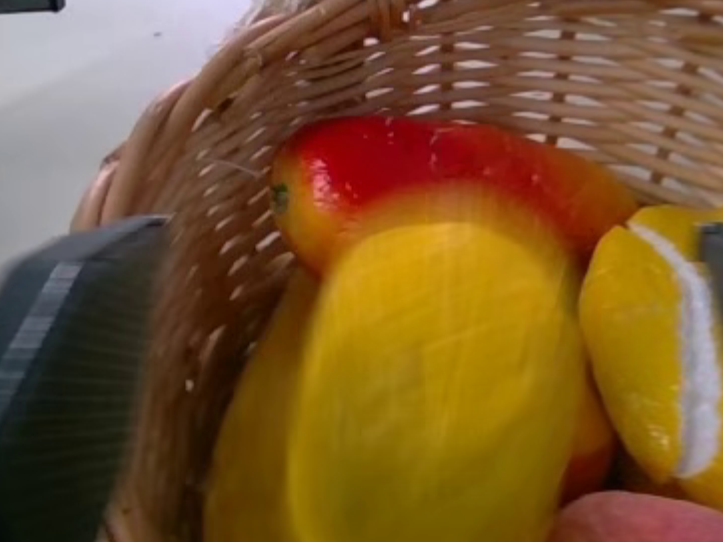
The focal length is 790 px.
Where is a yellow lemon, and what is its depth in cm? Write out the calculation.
Position in the image: (444, 393)
Endpoints: (304, 367), (568, 459)
Size in the image = sqrt((568 - 304)**2 + (459 - 367)**2) = 280 px
Actual size ~ 5.0 cm
Depth = focal length * actual size / size in the image = 790 * 5.0 / 280 = 14.1 cm
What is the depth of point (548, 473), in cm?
13.7
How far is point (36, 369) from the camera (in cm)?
6.4
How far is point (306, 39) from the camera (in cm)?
19.3
